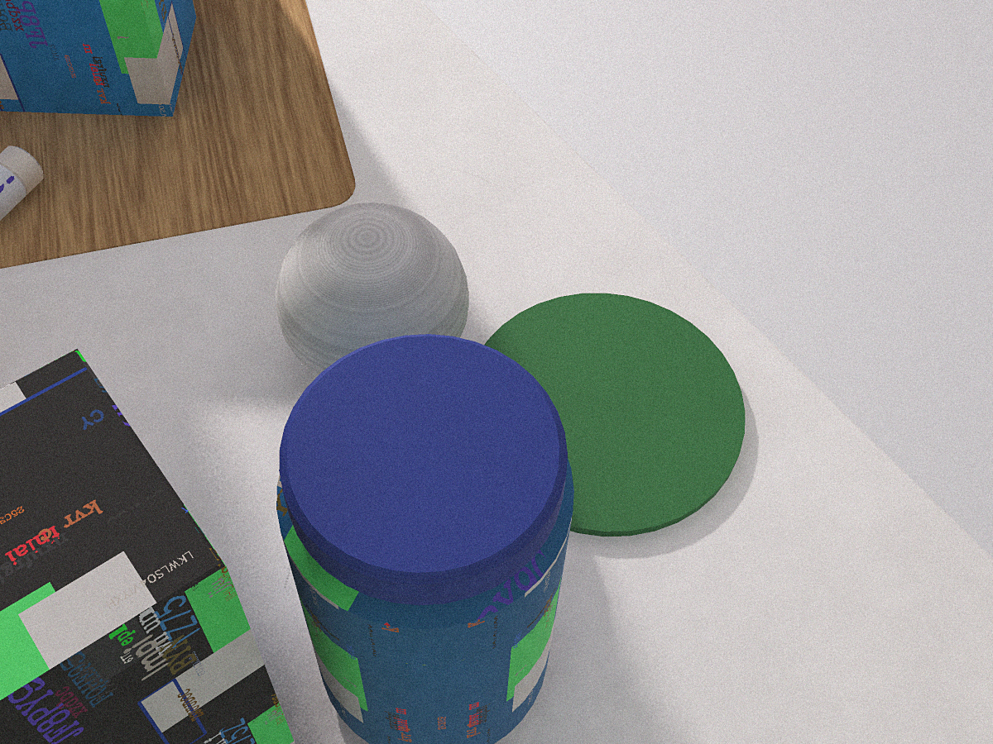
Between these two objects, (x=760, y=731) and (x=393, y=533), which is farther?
(x=760, y=731)

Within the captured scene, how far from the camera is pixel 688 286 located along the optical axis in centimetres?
46.9

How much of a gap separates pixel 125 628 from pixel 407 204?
300mm

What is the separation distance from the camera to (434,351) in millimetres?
290

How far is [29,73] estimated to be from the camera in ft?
1.61

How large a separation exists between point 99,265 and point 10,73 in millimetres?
95

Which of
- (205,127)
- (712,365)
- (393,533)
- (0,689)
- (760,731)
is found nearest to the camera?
(0,689)

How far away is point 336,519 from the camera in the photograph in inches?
10.44

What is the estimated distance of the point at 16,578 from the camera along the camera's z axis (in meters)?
0.22

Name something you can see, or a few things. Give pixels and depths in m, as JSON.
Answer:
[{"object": "jar", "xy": [427, 536], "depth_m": 0.263}]

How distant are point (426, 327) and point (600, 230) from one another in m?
0.12

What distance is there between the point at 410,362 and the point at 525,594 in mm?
61

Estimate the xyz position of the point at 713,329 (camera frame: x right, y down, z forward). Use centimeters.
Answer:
(8.2, -1.6, 45.8)

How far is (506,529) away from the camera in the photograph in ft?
0.87

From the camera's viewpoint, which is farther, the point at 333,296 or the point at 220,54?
the point at 220,54

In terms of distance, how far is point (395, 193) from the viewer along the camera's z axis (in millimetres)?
492

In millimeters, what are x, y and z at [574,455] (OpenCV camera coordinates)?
(27, 29, 422)

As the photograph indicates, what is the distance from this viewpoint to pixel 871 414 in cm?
142.5
